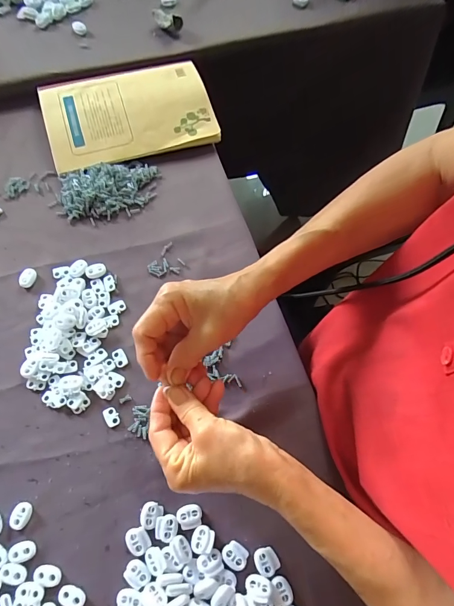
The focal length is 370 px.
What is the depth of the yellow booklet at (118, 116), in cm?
46.9
